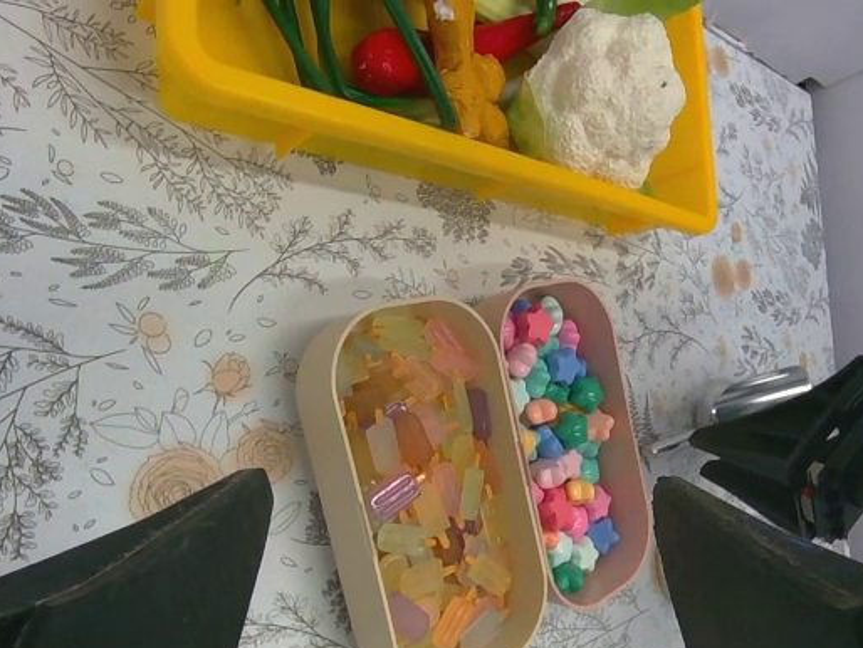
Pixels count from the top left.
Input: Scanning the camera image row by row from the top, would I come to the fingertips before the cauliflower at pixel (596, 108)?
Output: no
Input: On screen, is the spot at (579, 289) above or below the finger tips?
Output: above
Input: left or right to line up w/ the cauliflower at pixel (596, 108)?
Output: right
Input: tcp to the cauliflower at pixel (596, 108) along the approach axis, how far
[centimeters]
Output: approximately 28.4 centimeters
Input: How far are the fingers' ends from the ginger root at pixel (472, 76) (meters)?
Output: approximately 0.252 meters
